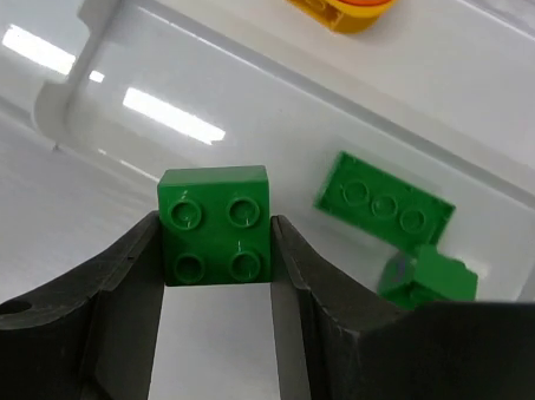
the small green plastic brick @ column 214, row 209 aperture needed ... 3.0 centimetres
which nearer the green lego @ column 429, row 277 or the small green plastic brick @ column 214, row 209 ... the small green plastic brick
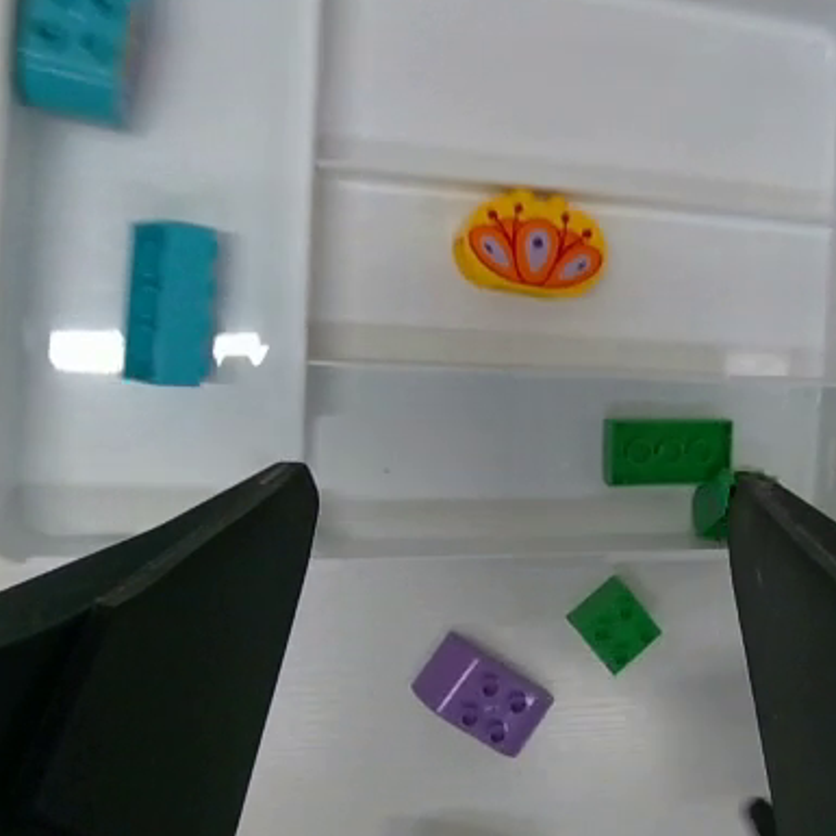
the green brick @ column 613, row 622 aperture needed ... 3.0 centimetres
